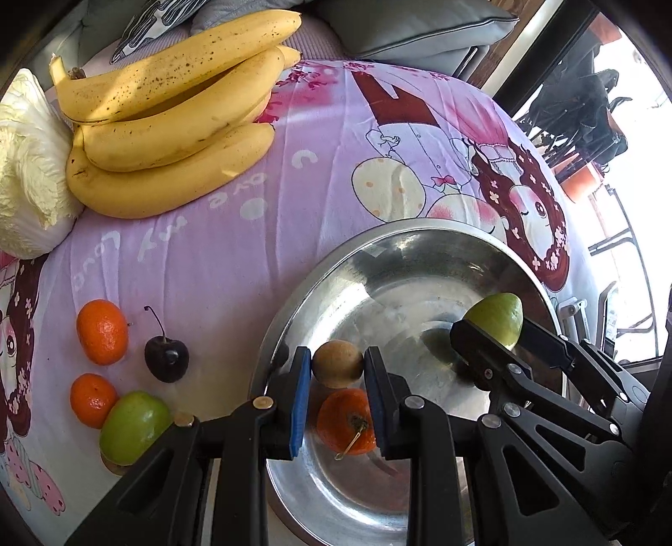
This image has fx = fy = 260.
Input: Estimate depth: the surface at [309, 109]. In millimeters, please. Answer in JSON.
Output: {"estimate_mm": 198}
Input: The surface at [346, 424] or the surface at [501, 404], which one's closer? Answer in JSON.
Output: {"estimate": "surface at [501, 404]"}
Input: From this vantage point, how far off is the surface at [332, 384], in millimeters? Answer in JSON.
Output: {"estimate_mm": 115}
Input: Find the distance between the surface at [462, 374] and the camera. In millimeters, please. Answer in JSON.
Output: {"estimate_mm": 160}
Input: What's the straight distance from the surface at [332, 384] over to the surface at [391, 452], in millimeters? Answer in JSON.
Output: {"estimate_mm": 54}
Input: The surface at [309, 109] is how far from the surface at [214, 433], in millimeters? Answer in JSON.
Output: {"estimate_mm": 252}
Input: I'm wondering how far the surface at [462, 374] is from the surface at [346, 424]. In millimeters, please. Answer in JSON.
Output: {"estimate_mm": 98}
Input: Give the depth of the surface at [391, 452] relative to the camera. In millimeters, please. Answer in JSON.
Output: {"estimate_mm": 64}
